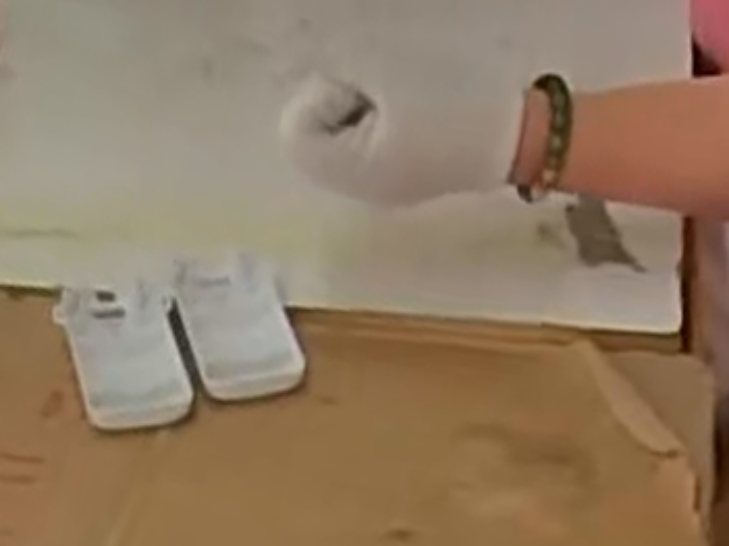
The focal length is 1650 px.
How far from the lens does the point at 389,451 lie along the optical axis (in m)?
0.67

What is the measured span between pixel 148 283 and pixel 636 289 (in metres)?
0.22

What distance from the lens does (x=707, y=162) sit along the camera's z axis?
2.384 feet

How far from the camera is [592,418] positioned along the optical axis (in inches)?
26.99

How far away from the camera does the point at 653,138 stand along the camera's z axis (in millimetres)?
714

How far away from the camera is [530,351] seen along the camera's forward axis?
0.73 m

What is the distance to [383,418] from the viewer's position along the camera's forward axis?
693mm

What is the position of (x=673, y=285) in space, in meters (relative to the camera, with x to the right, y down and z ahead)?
(0.138, 0.006, 0.744)

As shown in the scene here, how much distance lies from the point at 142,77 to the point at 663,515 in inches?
17.34

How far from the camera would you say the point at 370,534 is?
63.3cm

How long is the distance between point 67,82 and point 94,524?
36.7 cm

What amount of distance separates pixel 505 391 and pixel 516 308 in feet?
0.18

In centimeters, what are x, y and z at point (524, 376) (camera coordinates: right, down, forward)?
(6.9, 4.5, 71.5)

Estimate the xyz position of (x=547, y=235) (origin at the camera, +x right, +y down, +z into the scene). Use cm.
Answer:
(8.6, -1.7, 79.0)

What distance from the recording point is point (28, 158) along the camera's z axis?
0.88 m

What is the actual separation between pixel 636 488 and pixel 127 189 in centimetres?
32.4

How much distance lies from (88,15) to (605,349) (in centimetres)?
41.3

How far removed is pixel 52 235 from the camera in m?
0.80

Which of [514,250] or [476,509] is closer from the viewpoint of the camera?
[476,509]
